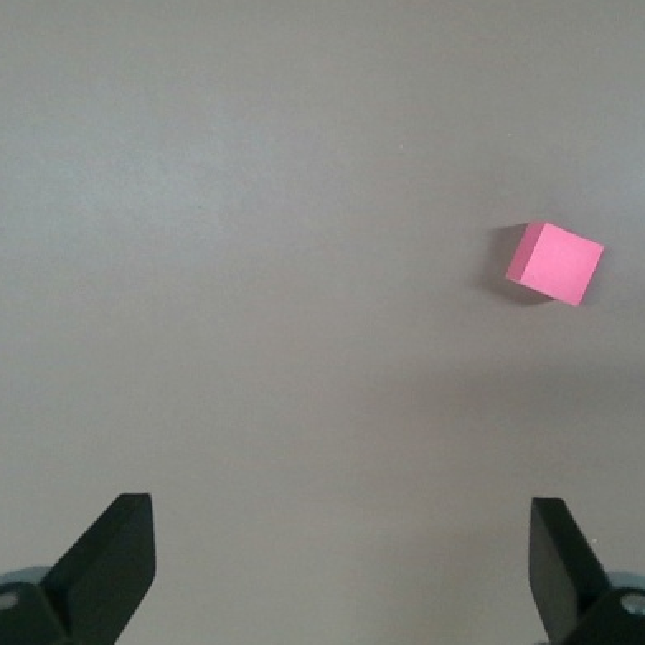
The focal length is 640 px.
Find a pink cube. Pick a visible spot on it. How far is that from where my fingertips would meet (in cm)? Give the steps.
Where the fingertips would meet: pixel (341, 534), depth ≈ 16.4 cm
Pink cube: pixel (553, 261), depth ≈ 58.2 cm
Forward = object depth - fingertip depth = 58.2 - 16.4 = 41.8 cm
Right of the fingertips ≈ 16.7 cm
Down from the fingertips ≈ -9.0 cm
Distance = sqrt(forward^2 + right^2 + down^2) = sqrt(41.8^2 + 16.7^2 + (-9.0)^2) = 45.9 cm
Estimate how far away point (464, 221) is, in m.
0.64
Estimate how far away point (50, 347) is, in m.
0.64
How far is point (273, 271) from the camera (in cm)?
63.6
